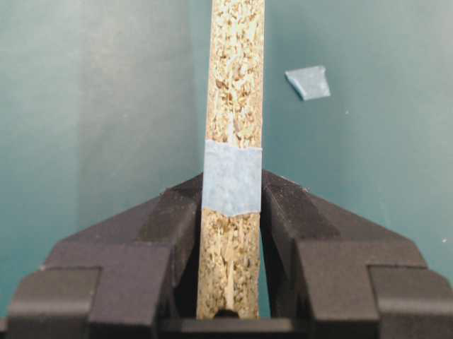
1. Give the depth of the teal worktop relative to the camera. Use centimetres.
21.9
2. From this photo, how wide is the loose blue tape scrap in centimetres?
1.7
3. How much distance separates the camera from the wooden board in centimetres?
11.7
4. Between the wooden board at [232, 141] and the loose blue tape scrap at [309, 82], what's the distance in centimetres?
11.1
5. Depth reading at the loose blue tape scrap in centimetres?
21.5
